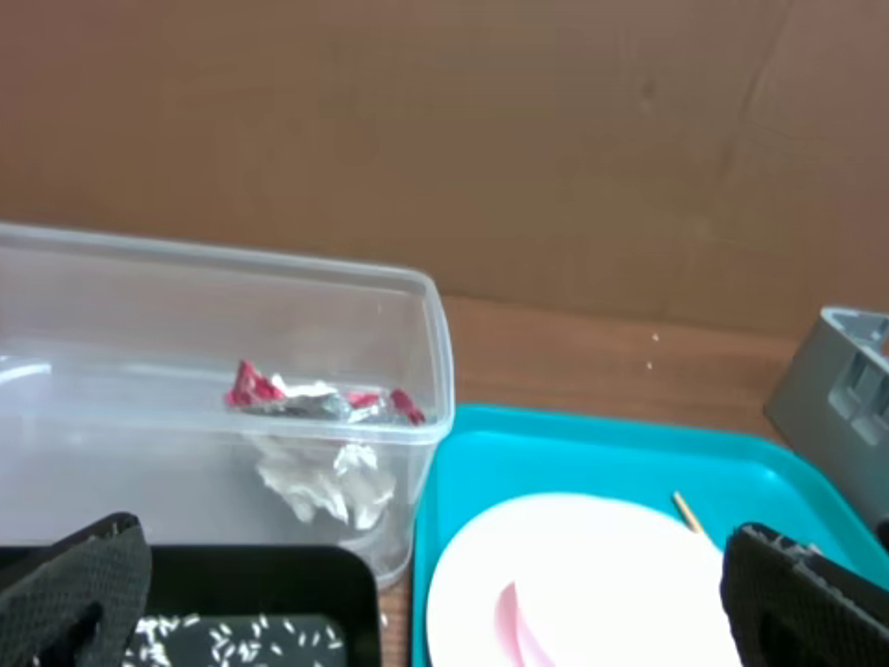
Counting only the direction the gripper points, the teal tray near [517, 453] is ahead of the jaw tips by 0.28 metres.
The arm's lateral step to align the jaws with the teal tray is 0.06 metres to the right.
